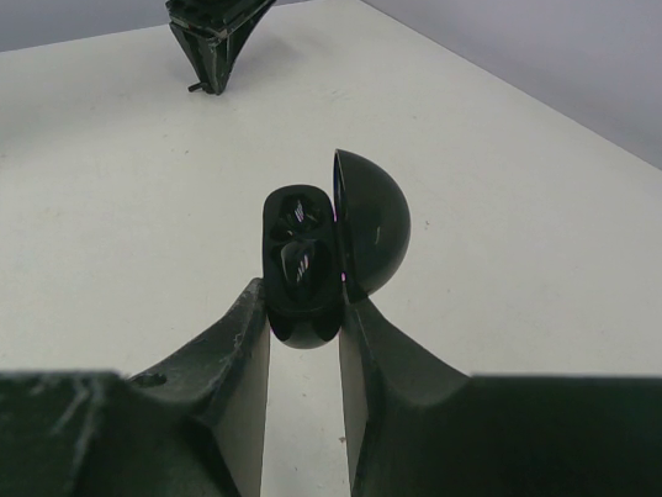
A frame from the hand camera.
viewer distance to the spot at [131, 310] = 33 cm
the spot at [41, 74] observed depth = 52 cm
the spot at [186, 63] range from camera = 58 cm
spatial distance the spot at [41, 74] to the spot at [131, 310] = 37 cm
the spot at [70, 49] depth beyond the spot at [607, 188] = 8 cm
